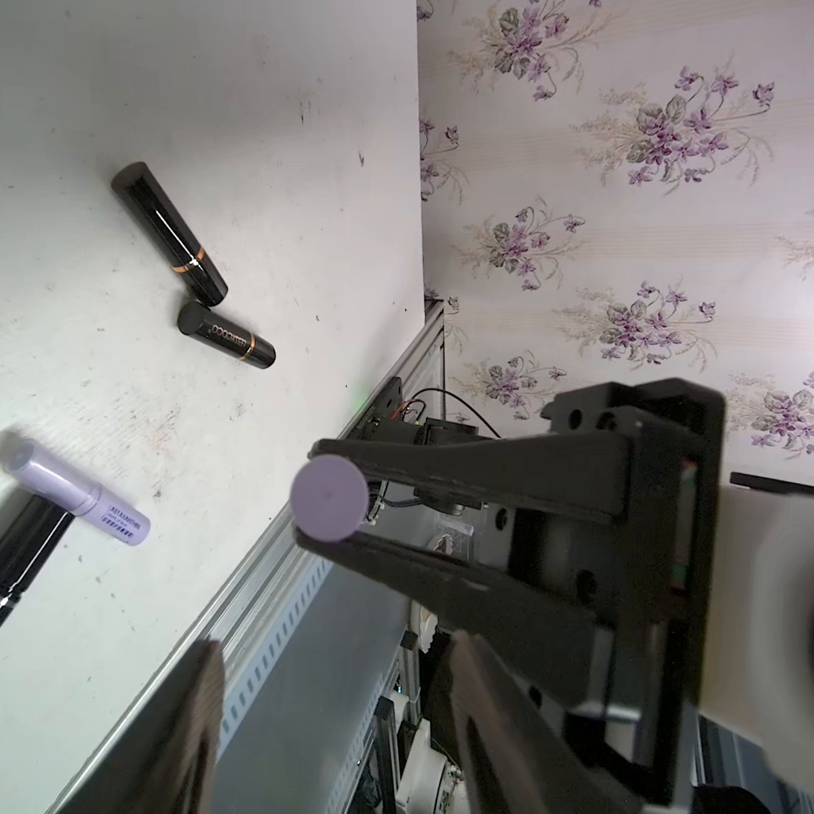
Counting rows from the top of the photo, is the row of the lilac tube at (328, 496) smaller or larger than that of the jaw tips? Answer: The row number is smaller for the lilac tube at (328, 496).
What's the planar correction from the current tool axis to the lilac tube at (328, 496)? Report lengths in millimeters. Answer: Shift 3 mm left and 27 mm up.
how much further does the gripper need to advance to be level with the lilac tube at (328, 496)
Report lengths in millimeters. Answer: Around 16 mm to go.
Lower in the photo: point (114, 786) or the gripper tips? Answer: In the photo, point (114, 786) appears lower than the gripper tips.
